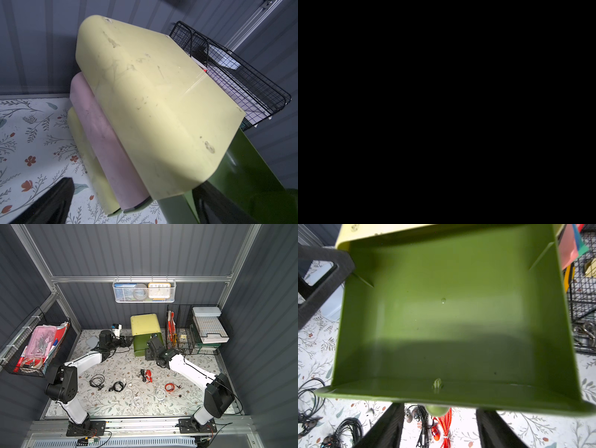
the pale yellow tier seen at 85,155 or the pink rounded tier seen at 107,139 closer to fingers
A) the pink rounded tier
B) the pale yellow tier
A)
